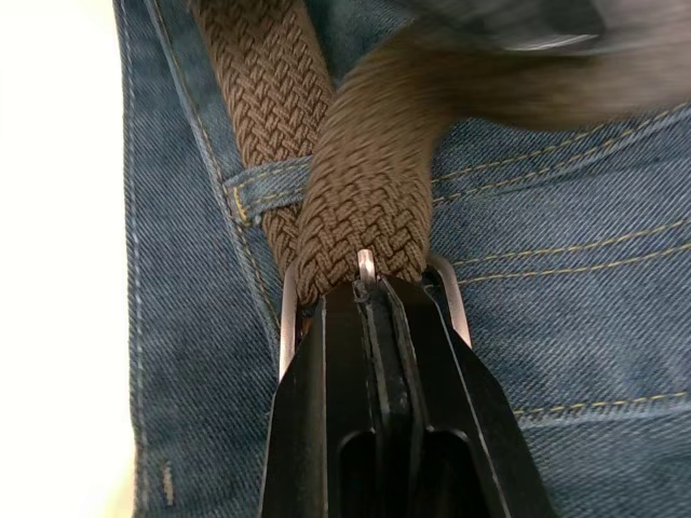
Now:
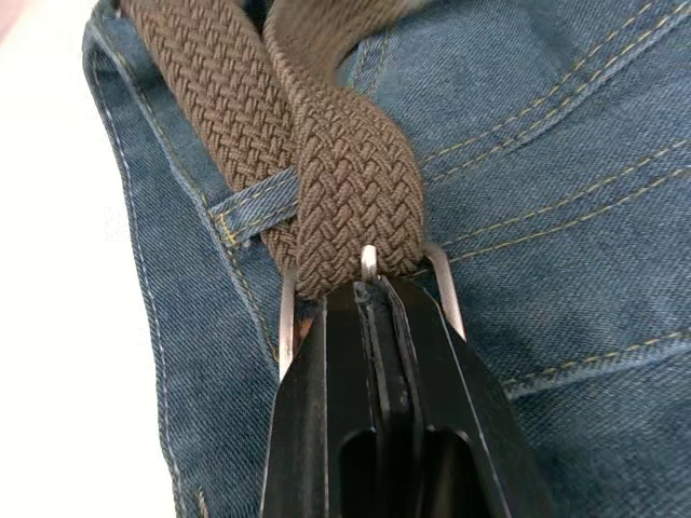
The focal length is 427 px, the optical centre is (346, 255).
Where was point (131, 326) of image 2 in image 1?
[102, 271]
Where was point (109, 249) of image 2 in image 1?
[84, 182]
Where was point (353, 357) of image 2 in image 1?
on the gripper
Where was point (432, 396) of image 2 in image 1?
on the gripper
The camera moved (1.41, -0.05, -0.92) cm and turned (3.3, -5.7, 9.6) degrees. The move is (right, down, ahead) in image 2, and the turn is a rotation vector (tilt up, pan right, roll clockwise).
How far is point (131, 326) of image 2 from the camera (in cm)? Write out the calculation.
In image 1: (102, 271)
Lens distortion: small
With the camera's turn undone = (102, 271) rotated by (-3.3, 5.7, -9.6) degrees = (162, 330)
Shift in x = 162 - 131 = 31 px
Pixels from centre = 162 - 346 = -184 px
Depth = (focal length · move right - pixels from centre · move ahead) / shift = (427 · 1.41 - (-184) · (-0.92)) / 31 = (602.07 - 169.28) / 31 = 432.79 / 31 = 14.0 cm
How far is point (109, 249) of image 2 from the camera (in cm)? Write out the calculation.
In image 1: (84, 182)
Lens distortion: small
With the camera's turn undone = (84, 182) rotated by (-3.3, 5.7, -9.6) degrees = (134, 249)
Shift in x = 134 - 109 = 25 px
Pixels from centre = 134 - 346 = -212 px
Depth = (focal length · move right - pixels from centre · move ahead) / shift = (427 · 1.41 - (-212) · (-0.92)) / 25 = (602.07 - 195.04) / 25 = 407.03 / 25 = 16.3 cm
